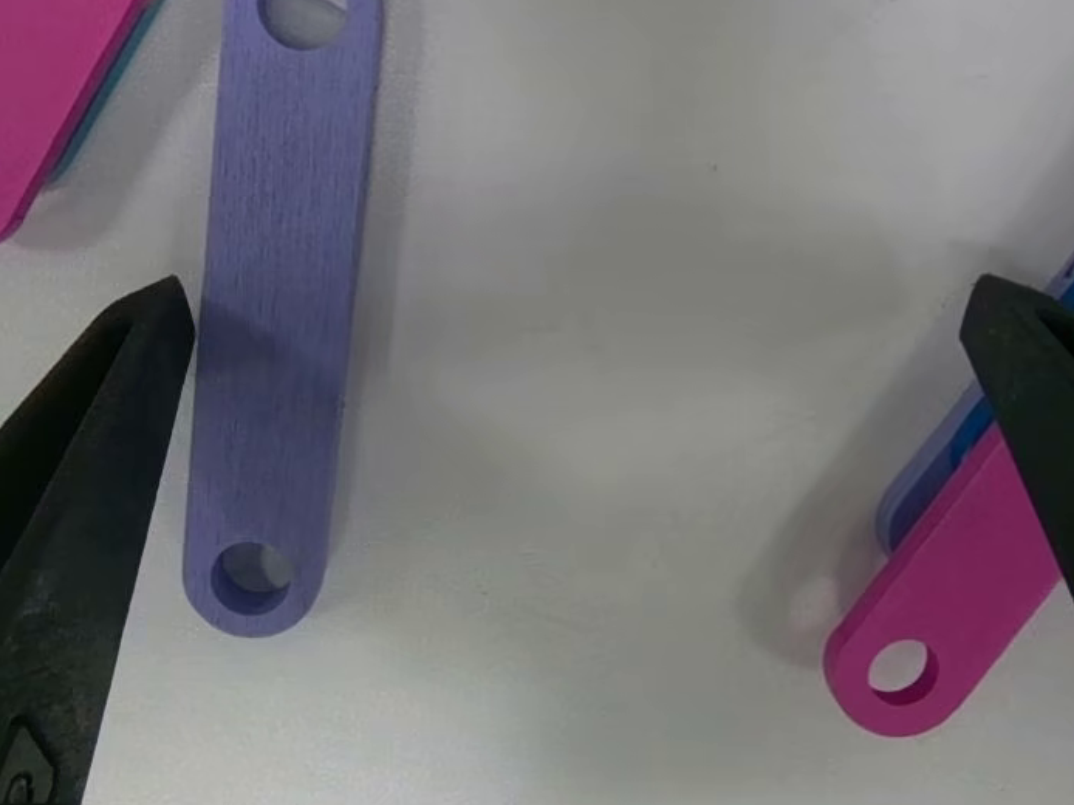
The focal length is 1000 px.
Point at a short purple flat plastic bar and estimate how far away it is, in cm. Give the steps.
Pixel: (283, 279)
Endpoints: (202, 276), (357, 289)
Span in the image = √((357 − 202)² + (289 − 276)²) = 156 px
Actual span ≈ 1.9 cm
Distance from the camera = focal length × actual span / span in the image = 1000 × 1.9 / 156 = 12.2 cm
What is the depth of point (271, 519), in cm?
12.7
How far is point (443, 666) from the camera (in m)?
0.141
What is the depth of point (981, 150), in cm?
13.3
